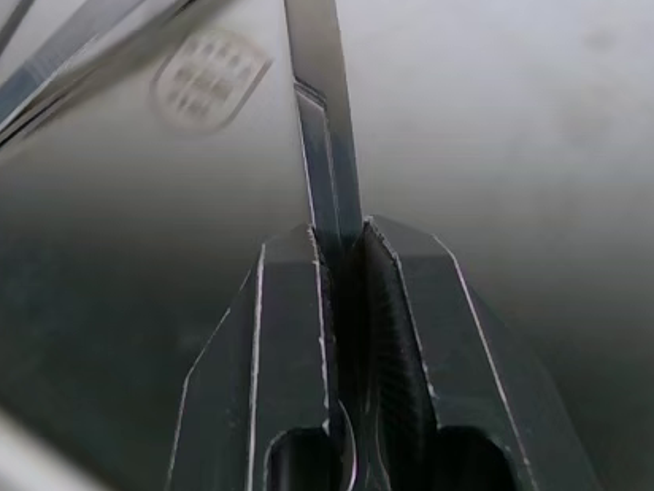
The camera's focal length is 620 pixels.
Point (x=202, y=67) and point (x=323, y=196): which is further from the camera?
a. point (x=202, y=67) b. point (x=323, y=196)
a
Estimate the distance between the camera and point (x=27, y=318).
a. 330mm b. 113mm c. 193mm
b
What distance separates point (x=610, y=137) from the camera?
a. 171mm b. 121mm
b
camera to point (x=405, y=116) distance pls
a. 124mm b. 206mm
a
